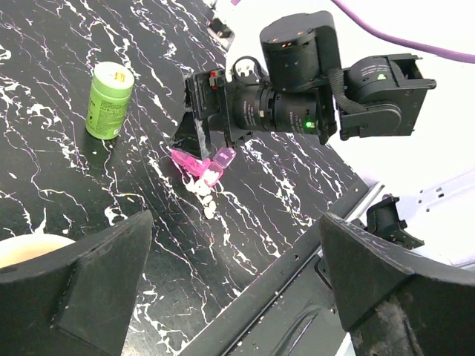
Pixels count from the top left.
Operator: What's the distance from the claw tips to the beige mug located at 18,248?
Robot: ~16.5 centimetres
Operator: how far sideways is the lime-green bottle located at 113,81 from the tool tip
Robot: left: 16.0 centimetres
